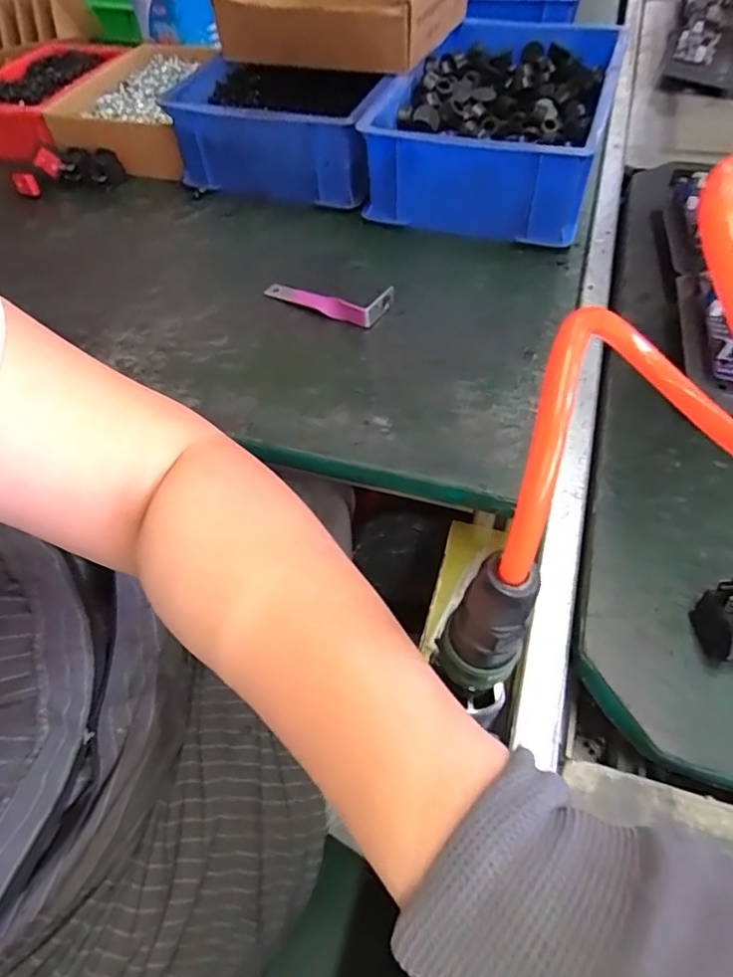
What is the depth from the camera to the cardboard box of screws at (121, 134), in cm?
66.2
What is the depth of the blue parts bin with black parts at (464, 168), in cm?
56.9
